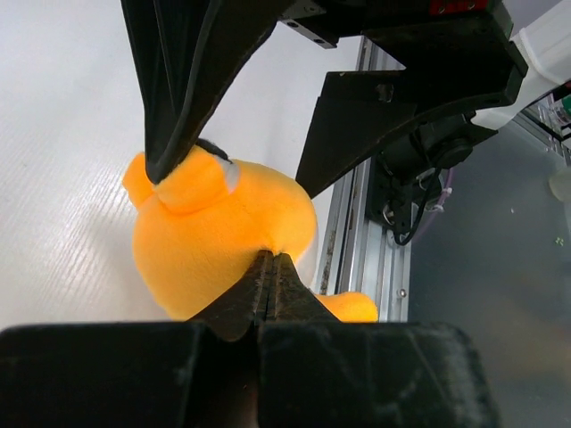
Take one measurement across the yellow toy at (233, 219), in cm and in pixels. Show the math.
Actual size ≈ 8.6 cm
Opposite edges: (133, 243), (311, 202)
Apparent size = √((311 − 133)² + (243 − 202)²) = 183 px
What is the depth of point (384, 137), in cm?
17.7
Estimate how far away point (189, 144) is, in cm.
13.0
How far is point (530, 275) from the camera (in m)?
0.579
